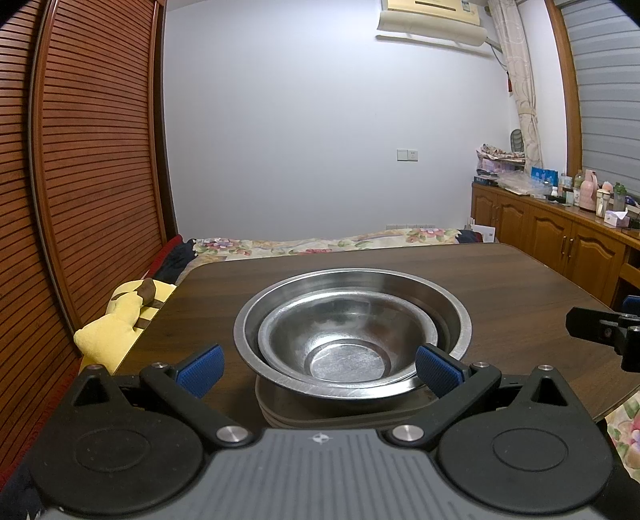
How far does the big bowl at (452, 316) lie from the point of view of this shot in inches? A rough figure will do. 9
Is the small bowl at (344, 340) more remote from the camera than the spot at (494, 97)? Reply YES or NO. NO.
Taking depth into account, what's the distance between the big bowl at (452, 316) and the small bowl at (344, 340) in inches? A rough figure will do. 4
Is the spot at (382, 346) farther from the camera than the spot at (215, 223), or is it the other way around? spot at (215, 223)
Is the spot at (432, 375) less than 9.3 inches from the camera? Reply YES or NO. YES.
Report the point-to-point distance between the spot at (264, 207) and the spot at (382, 346). (Unit: inches) A rough figure will do. 85
i need the depth for the spot at (166, 297)
(Unit: inches) A rough figure will do. 25
